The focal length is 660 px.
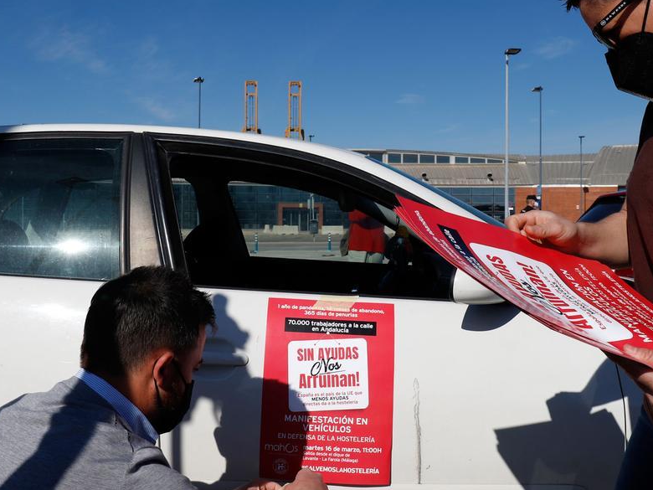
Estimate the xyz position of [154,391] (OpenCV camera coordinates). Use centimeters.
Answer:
(-36, 31, 141)

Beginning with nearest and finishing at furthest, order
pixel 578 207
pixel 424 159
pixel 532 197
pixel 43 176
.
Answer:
pixel 43 176 < pixel 532 197 < pixel 578 207 < pixel 424 159

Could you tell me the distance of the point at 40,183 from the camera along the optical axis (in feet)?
7.07

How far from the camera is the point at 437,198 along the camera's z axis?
2122 mm

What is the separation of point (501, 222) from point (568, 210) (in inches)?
1909

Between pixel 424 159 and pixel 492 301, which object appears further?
pixel 424 159

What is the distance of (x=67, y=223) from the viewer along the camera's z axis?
2.06 m

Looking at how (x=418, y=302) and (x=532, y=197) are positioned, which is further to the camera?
(x=532, y=197)

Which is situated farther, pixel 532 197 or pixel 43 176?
pixel 532 197

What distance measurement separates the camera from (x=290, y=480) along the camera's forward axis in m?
1.82

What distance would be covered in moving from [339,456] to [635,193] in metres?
1.04

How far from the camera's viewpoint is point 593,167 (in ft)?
176

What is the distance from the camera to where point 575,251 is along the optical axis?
1568 mm

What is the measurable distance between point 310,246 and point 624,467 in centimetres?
178

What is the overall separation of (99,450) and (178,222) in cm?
97

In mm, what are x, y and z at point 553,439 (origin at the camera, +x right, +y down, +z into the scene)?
(629, 537, 1813)

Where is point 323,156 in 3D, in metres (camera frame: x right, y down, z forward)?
(-0.01, -0.29, 2.14)

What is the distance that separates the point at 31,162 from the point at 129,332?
107 centimetres

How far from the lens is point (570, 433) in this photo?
1817 millimetres

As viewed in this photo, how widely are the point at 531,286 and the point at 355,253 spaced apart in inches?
67.9

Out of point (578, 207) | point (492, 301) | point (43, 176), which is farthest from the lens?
point (578, 207)

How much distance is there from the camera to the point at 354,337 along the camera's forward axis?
1.84 metres

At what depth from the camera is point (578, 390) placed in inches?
71.8
